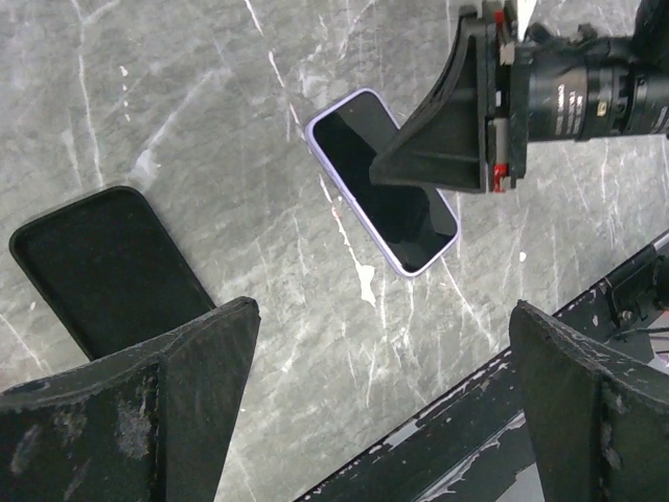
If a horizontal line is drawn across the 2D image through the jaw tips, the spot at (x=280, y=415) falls below it.
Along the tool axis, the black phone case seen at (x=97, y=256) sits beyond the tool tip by 0.092 m.
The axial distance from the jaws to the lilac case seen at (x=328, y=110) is 0.228 m.
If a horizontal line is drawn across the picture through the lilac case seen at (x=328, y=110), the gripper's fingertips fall below it.
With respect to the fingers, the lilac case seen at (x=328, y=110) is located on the left.
